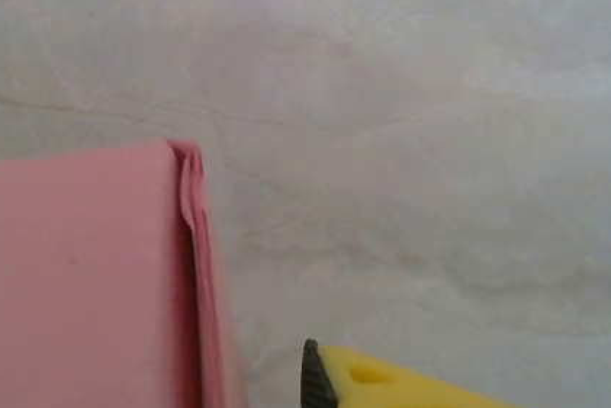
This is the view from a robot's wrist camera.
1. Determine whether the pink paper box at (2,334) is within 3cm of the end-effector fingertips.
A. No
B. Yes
A
